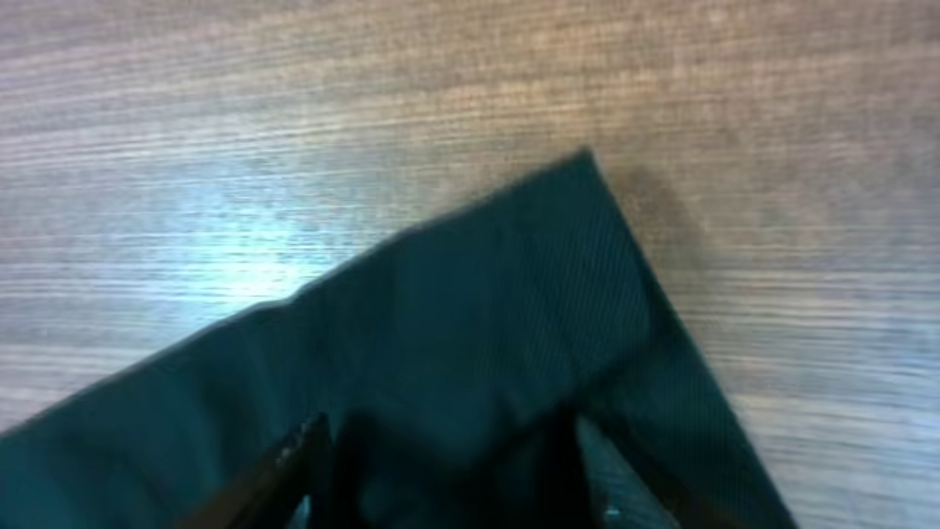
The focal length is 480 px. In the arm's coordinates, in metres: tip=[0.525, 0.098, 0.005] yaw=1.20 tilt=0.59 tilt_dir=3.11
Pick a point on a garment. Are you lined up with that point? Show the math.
Garment: pixel (494, 322)
Where the gripper would land: (477, 423)
Gap right in the picture ≈ 0.004 m
Gap up in the picture ≈ 0.023 m
Picture right, in the arm's axes = (cos(yaw), sin(yaw)) = (cos(1.20), sin(1.20)) = (0.362, 0.932)
Picture up, in the arm's axes = (-sin(yaw), cos(yaw)) = (-0.932, 0.362)
Move = gap right × picture right + gap up × picture up = 0.004 × (0.362, 0.932) + 0.023 × (-0.932, 0.362) = (-0.020, 0.012) m
New position = tip + move = (0.525, 0.098) + (-0.020, 0.012) = (0.505, 0.110) m
Length of the move = √((-0.020)² + 0.012²) = 0.023 m
Lined up (within 0.02 m)? 0.023 ≥ 0.02, so no
